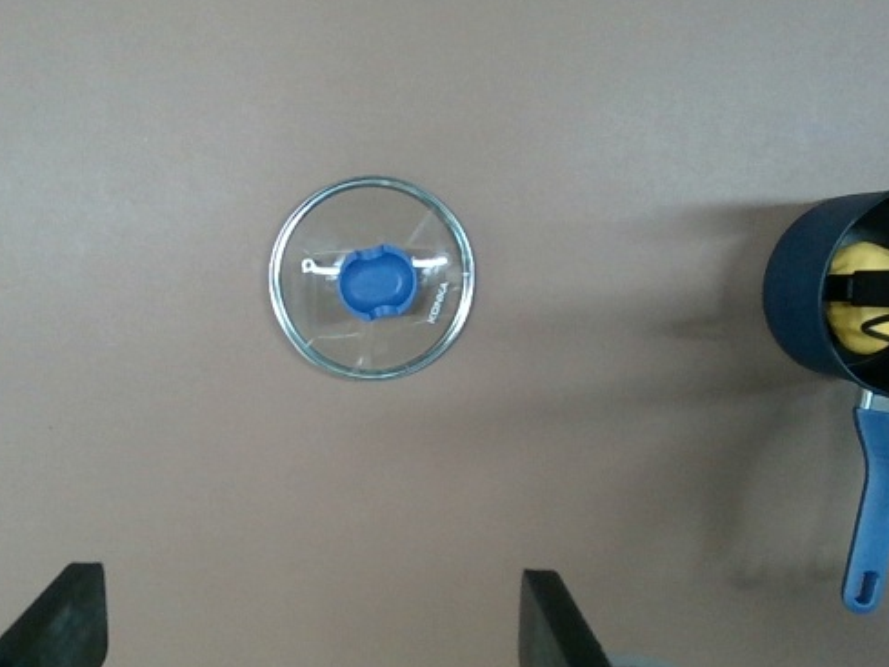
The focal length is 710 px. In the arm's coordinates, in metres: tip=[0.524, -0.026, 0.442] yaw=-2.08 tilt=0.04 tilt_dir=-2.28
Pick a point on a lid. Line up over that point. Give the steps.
Lid: at (371, 277)
Where the gripper would land: (326, 367)
Gap right in the picture: about 0.037 m
Gap up in the picture: about 0.077 m
Picture right, in the arm's axes = (cos(yaw), sin(yaw)) = (cos(-2.08), sin(-2.08)) = (-0.487, -0.873)
Picture up, in the arm's axes = (-sin(yaw), cos(yaw)) = (0.873, -0.487)
Move = gap right * picture right + gap up * picture up = 0.037 * (-0.487, -0.873) + 0.077 * (0.873, -0.487) = (0.049, -0.070) m
Target = tip + move = (0.524, -0.026) + (0.049, -0.070) = (0.573, -0.096) m
Length of the move = sqrt(0.049^2 + (-0.070)^2) = 0.085 m
Lined up before moving (within 0.02 m)? 0.085 >= 0.02, so no
